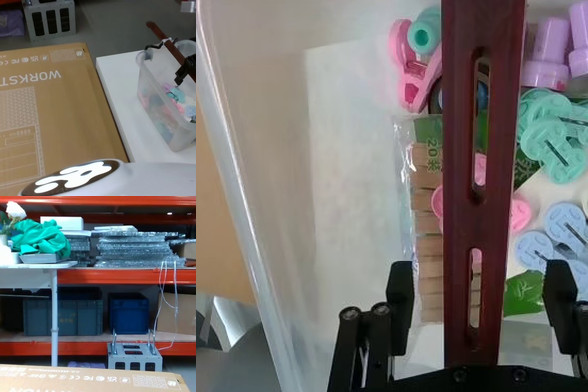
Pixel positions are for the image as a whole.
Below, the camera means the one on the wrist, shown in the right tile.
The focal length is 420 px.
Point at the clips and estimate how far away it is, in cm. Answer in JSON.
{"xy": [565, 136], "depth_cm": 23.1}
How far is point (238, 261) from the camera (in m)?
0.440
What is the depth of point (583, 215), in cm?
25.3
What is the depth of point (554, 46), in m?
0.228
